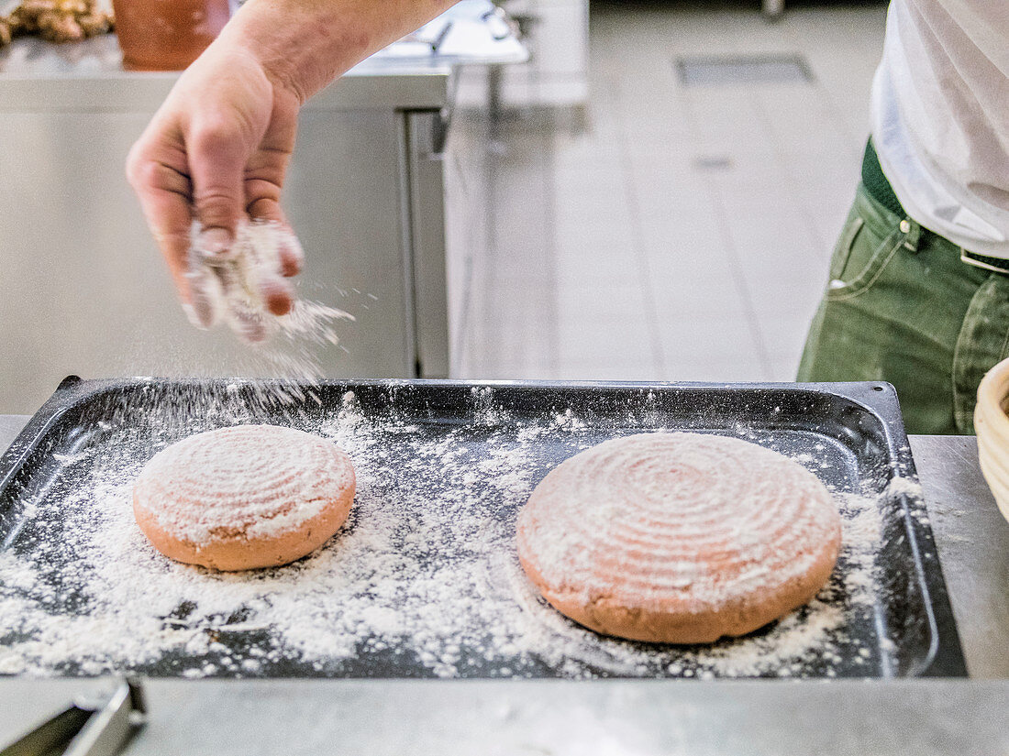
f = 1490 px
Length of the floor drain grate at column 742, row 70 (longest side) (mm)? I make the floor drain grate at column 742, row 70 about 351 mm.
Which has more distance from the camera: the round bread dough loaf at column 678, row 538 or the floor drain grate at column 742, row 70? The floor drain grate is further.
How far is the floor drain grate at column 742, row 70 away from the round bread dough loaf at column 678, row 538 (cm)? Roughly 307.2 cm.
